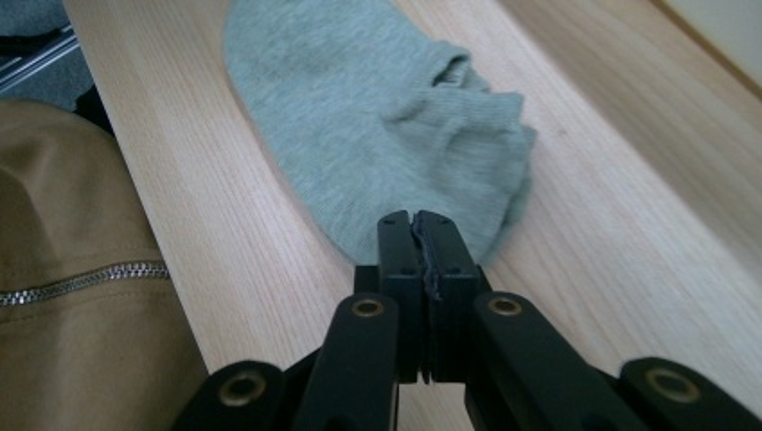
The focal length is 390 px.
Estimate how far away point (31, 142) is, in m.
0.20
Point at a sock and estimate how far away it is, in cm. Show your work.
Position in the image: (360, 115)
Edge pixels: (257, 131), (532, 131)
Size in pixels = 532 - 257 = 275 px
Real size ≈ 11.0 cm
Depth = focal length × real size / size in pixels = 390 × 11.0 / 275 = 15.6 cm
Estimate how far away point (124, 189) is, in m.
0.19
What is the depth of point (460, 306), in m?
0.07
